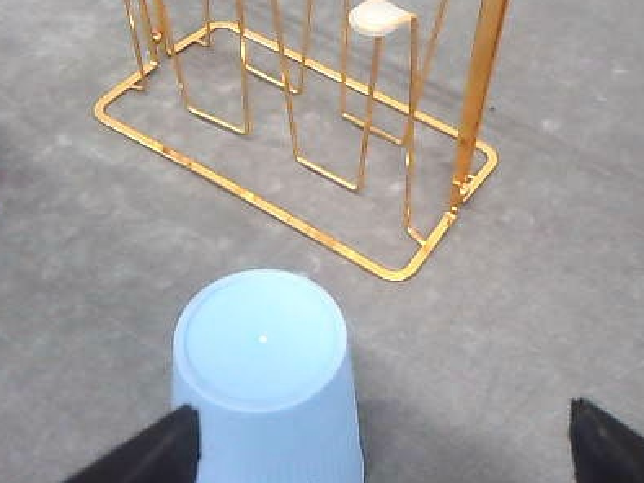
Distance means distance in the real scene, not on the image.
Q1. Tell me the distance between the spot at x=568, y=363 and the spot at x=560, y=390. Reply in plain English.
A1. Roughly 1.8 cm in a straight line.

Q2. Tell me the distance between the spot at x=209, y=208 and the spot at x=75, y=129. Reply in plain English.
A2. Roughly 10.5 cm in a straight line.

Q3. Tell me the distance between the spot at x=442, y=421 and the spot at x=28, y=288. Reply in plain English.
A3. Roughly 21.7 cm in a straight line.

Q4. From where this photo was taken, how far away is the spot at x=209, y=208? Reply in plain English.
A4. Somewhere near 42.5 cm.

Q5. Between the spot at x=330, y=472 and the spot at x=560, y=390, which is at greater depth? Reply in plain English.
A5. That would be the spot at x=560, y=390.

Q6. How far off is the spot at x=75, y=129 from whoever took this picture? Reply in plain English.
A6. It's about 46.4 cm away.

